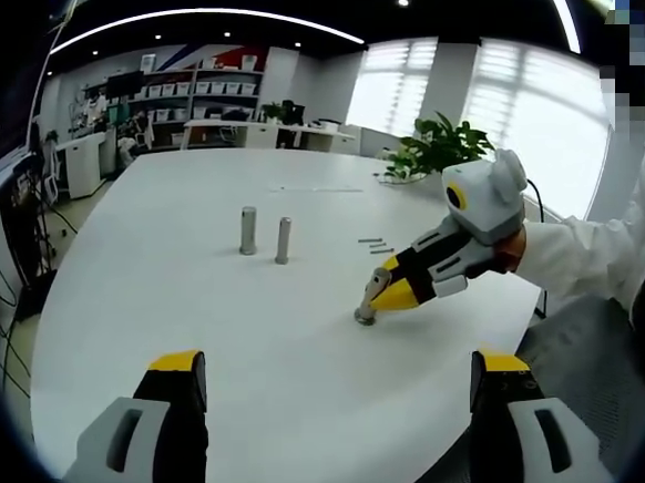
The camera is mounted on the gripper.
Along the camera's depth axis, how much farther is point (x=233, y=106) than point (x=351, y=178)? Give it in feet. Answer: 10.8 ft farther.
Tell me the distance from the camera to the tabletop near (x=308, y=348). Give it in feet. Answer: Approximately 0.7 ft.
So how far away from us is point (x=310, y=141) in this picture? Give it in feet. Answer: Its depth is about 11.7 ft.
